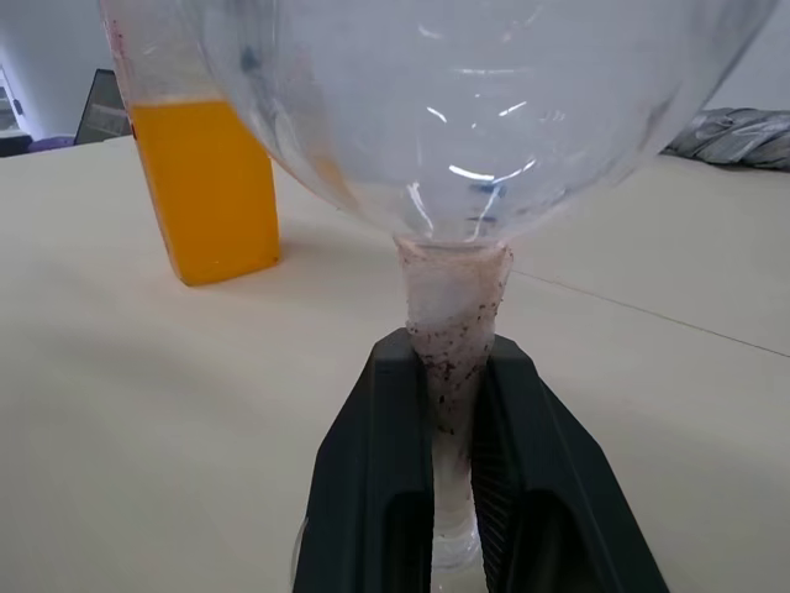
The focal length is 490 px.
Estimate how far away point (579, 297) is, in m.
0.226
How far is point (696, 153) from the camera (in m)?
0.417
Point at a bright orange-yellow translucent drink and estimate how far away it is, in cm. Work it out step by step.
Position in the image: (235, 237)
Edge pixels: (190, 103), (237, 275)
Apparent size = √((237 - 190)² + (275 - 103)²) = 178 px
Real size ≈ 8.5 cm
Depth = focal length × real size / apparent size = 490 × 8.5 / 178 = 23.4 cm
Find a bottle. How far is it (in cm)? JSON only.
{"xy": [182, 122], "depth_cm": 21.0}
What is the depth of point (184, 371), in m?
0.184
